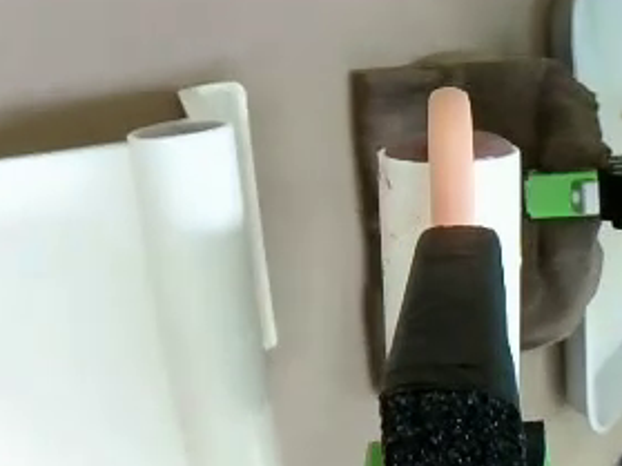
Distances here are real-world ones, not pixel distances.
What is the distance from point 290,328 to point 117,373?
0.141 metres

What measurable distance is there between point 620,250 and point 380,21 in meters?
0.380

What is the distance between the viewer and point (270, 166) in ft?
1.086

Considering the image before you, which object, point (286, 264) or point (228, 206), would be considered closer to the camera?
point (228, 206)

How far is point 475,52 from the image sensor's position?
1.449ft

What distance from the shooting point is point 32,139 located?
0.247m

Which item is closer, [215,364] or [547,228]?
[215,364]

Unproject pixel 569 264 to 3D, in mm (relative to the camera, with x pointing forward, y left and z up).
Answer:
(422, -139, -17)

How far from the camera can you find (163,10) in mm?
279

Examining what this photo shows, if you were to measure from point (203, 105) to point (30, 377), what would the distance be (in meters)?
0.118

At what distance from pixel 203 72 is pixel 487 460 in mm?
224

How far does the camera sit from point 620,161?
37.6 centimetres

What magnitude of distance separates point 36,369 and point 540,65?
29.7cm

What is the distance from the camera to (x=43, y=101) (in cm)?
24.9

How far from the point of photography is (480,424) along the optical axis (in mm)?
103

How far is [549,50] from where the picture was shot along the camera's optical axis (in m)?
0.511

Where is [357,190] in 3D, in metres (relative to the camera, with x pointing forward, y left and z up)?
(0.376, -0.022, 0.020)

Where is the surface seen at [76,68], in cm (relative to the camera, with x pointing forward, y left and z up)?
(25.7, 7.8, 5.4)

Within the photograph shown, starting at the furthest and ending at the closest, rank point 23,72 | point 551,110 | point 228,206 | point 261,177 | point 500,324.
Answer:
1. point 551,110
2. point 261,177
3. point 23,72
4. point 228,206
5. point 500,324

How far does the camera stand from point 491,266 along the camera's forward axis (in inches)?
5.80

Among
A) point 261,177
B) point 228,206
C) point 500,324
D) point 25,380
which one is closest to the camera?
point 500,324

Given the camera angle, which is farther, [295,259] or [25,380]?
[295,259]

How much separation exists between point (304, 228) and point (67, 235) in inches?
6.19
